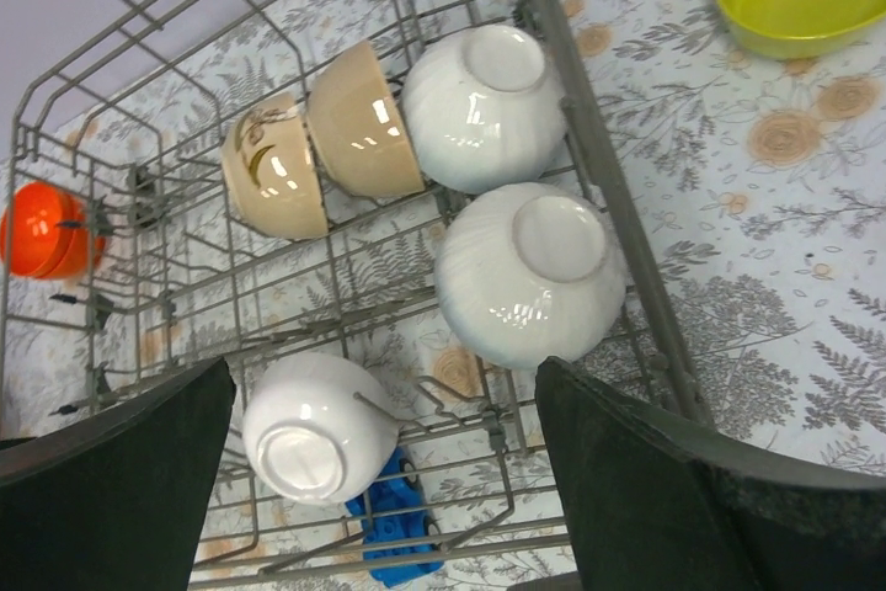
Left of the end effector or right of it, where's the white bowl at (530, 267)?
Pretty sure it's right.
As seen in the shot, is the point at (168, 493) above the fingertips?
No.
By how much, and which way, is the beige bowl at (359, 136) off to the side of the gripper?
Roughly 16 mm to the left.
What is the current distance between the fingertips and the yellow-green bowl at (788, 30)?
roughly 397 mm
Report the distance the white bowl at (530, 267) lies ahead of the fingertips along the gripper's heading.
Still 117 mm.
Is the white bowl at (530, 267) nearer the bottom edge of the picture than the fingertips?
No.
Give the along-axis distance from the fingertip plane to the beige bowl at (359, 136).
229 mm more.
